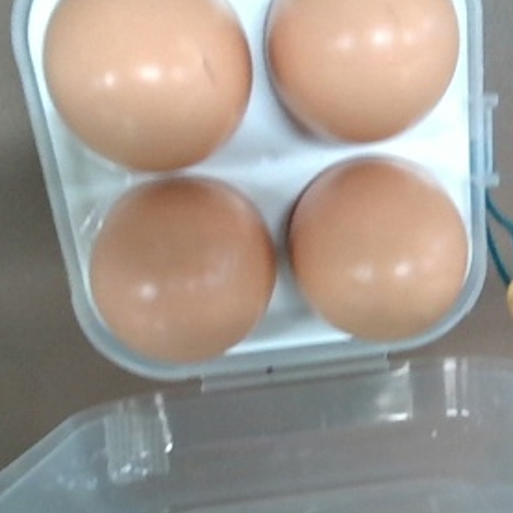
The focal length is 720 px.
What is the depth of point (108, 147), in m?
0.147
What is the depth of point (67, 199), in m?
0.166
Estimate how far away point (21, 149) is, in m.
0.193
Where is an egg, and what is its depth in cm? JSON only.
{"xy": [147, 62], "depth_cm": 13.8}
